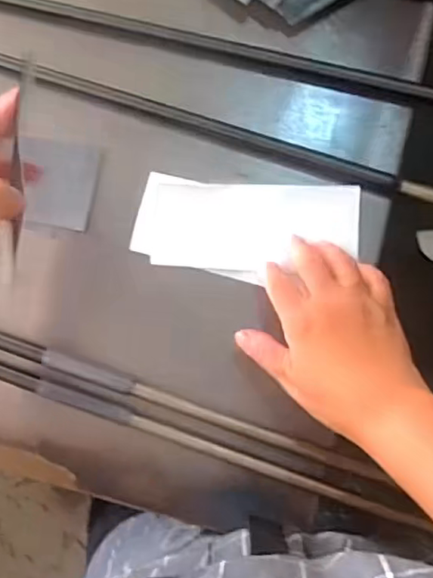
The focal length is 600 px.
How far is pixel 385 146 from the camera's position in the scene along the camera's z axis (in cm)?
47.0

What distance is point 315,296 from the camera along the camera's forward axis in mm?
409

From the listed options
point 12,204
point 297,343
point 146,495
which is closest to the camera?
point 12,204

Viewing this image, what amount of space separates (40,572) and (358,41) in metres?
1.234

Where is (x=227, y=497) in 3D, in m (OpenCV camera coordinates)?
(0.008, 0.163, 0.464)

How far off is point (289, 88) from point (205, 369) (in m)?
0.258

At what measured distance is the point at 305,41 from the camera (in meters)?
0.494

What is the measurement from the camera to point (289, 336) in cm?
40.5

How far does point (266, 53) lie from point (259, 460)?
0.327 meters

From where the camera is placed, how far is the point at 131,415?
456 millimetres

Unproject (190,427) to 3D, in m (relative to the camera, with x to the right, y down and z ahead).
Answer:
(-0.021, 0.108, 0.459)

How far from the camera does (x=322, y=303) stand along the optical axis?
1.329ft

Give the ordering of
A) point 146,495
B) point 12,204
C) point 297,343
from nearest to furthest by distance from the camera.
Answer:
point 12,204, point 297,343, point 146,495

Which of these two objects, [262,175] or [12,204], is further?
[262,175]

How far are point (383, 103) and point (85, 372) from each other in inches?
12.35

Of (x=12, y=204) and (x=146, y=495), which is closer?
(x=12, y=204)

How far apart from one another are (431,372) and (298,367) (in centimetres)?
91.9

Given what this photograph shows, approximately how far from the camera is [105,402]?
0.459 m

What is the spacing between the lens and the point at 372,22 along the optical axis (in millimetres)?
486

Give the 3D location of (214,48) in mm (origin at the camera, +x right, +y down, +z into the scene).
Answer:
(-2, -199, 501)

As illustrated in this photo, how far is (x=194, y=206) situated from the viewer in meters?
0.475

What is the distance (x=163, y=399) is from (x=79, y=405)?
0.215ft
